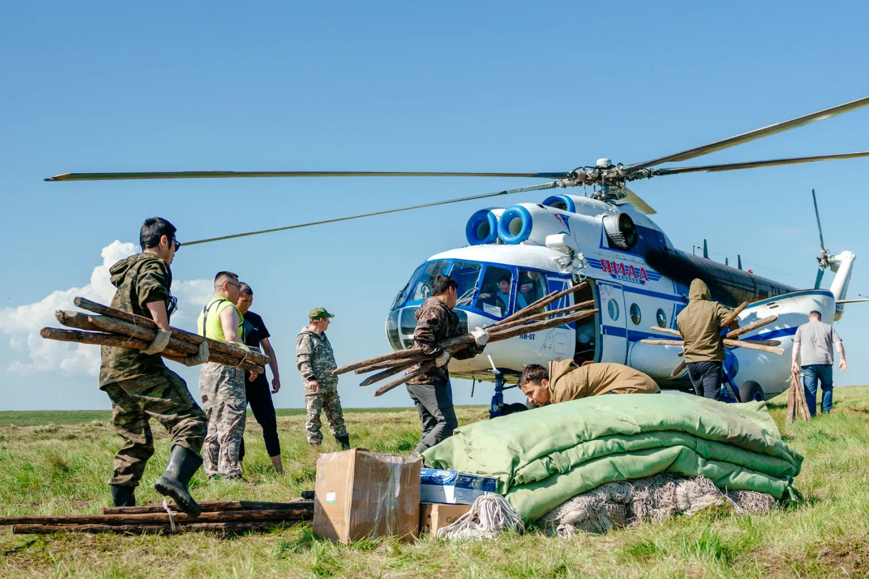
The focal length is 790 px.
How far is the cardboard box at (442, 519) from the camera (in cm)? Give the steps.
Opposite edges: (419, 505), (471, 507)
Real size ≈ 29.0 cm
Size in the image = √((471 − 419)² + (507 − 505)²) = 52 px
Depth = focal length × real size ÷ size in the image = 790 × 29.0 ÷ 52 = 440.6 cm
